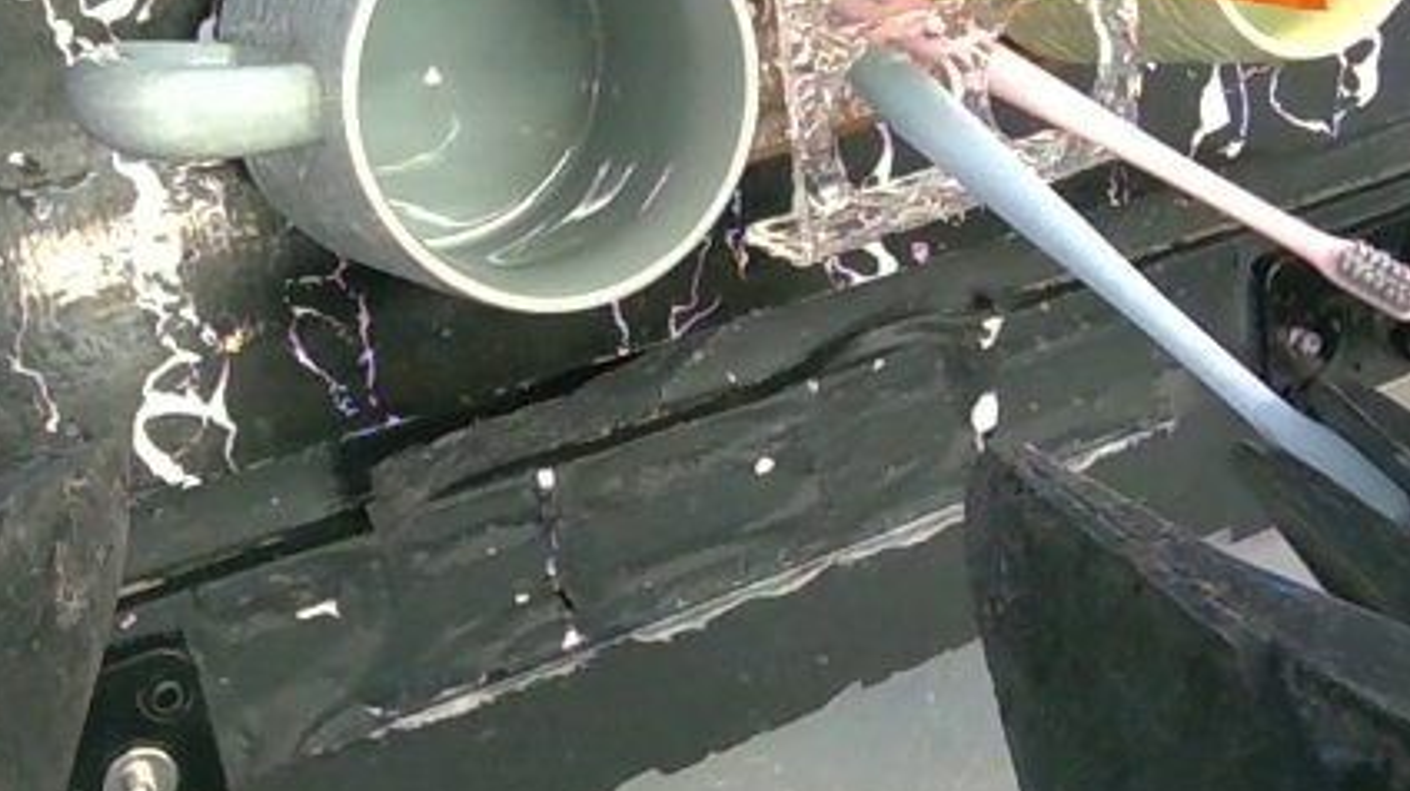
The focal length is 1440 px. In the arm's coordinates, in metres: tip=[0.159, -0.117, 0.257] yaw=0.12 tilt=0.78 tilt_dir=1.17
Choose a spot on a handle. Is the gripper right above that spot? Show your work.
Handle: at (181, 98)
Spot straight below the gripper: (129, 175)
Gap right in the image: about -0.007 m (measured in the arm's xy plane; from this camera angle, the point appears right of the landing spot)
Gap up in the image: about 0.027 m
Image right, in the arm's axes = (cos(yaw), sin(yaw)) = (cos(0.12), sin(0.12)) = (0.993, 0.120)
Image up, in the arm's axes = (-sin(yaw), cos(yaw)) = (-0.120, 0.993)
Move = gap right * image right + gap up * image up = -0.007 * (0.993, 0.120) + 0.027 * (-0.120, 0.993) = (-0.010, 0.026) m
Target = tip + move = (0.159, -0.117) + (-0.010, 0.026) = (0.149, -0.091) m
Distance to move = sqrt((-0.010)^2 + 0.026^2) = 0.028 m
Lined up (within 0.02 m)? 0.028 >= 0.02, so no
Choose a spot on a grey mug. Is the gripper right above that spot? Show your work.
Grey mug: at (467, 78)
Spot straight below the gripper: (129, 175)
Gap right in the image: about 0.084 m
Gap up in the image: about 0.022 m
Image right, in the arm's axes = (cos(yaw), sin(yaw)) = (cos(0.12), sin(0.12)) = (0.993, 0.120)
Image up, in the arm's axes = (-sin(yaw), cos(yaw)) = (-0.120, 0.993)
Move = gap right * image right + gap up * image up = 0.084 * (0.993, 0.120) + 0.022 * (-0.120, 0.993) = (0.081, 0.032) m
Target = tip + move = (0.159, -0.117) + (0.081, 0.032) = (0.240, -0.085) m
Distance to move = sqrt(0.081^2 + 0.032^2) = 0.087 m
Lined up (within 0.02 m)? 0.087 >= 0.02, so no
